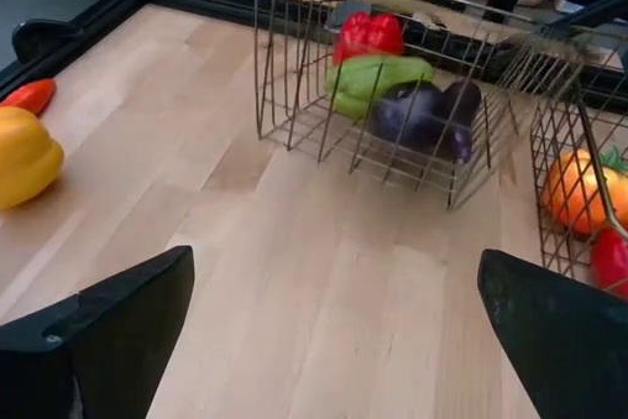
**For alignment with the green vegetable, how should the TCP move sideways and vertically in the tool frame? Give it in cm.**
7.7 cm to the right, then 4.5 cm up

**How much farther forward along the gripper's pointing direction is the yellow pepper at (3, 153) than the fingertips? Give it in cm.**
Approximately 20.5 cm

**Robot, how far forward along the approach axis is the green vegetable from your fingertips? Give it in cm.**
Approximately 25.6 cm

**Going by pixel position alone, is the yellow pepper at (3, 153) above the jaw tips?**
Yes

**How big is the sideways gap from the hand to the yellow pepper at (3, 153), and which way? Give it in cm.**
24.0 cm to the left

